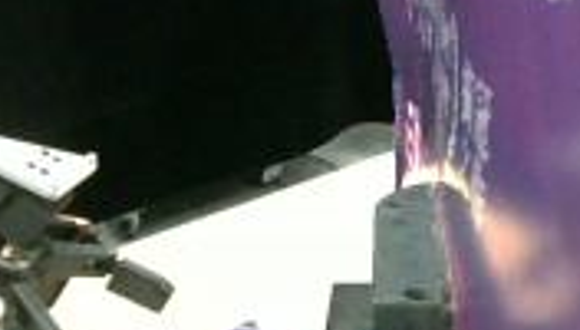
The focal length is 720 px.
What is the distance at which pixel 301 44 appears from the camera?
1.722 m

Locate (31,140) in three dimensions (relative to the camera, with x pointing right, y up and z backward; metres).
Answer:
(-0.500, 0.046, -1.512)

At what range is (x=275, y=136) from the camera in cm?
181.6

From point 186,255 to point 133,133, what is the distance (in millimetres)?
1045

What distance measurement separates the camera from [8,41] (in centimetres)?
140.3

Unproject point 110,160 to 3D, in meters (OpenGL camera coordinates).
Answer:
(-0.376, 0.009, -1.619)

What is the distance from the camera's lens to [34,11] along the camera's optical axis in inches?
55.26

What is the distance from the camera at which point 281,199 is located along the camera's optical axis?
0.684 metres

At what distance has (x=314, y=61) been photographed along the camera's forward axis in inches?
69.40

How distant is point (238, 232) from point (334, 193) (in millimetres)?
101

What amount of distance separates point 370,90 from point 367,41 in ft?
0.479

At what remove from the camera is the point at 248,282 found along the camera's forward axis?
0.567m

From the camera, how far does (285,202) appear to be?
0.674m

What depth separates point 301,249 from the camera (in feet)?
1.967

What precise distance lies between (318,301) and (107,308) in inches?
6.26

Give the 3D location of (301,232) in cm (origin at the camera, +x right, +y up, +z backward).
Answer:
(1.2, -5.9, -62.5)
